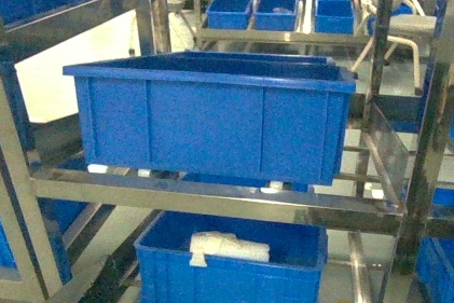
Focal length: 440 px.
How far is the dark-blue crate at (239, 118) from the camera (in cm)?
73.4
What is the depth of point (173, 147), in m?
0.73
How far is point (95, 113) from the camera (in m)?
0.74
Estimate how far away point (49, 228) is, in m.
0.81
